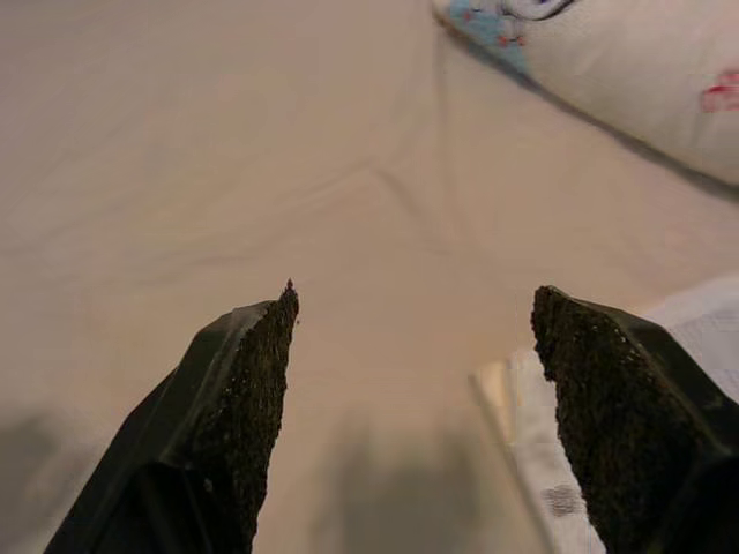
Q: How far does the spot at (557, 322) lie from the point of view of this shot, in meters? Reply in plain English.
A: That's 0.099 meters.
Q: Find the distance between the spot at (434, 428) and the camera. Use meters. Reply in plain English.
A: Roughly 0.330 meters.
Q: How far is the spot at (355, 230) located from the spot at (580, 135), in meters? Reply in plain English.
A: approx 0.241 meters
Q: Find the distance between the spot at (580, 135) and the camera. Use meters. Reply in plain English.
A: I'd say 0.459 meters.
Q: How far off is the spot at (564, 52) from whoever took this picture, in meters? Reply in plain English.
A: I'd say 0.442 meters.
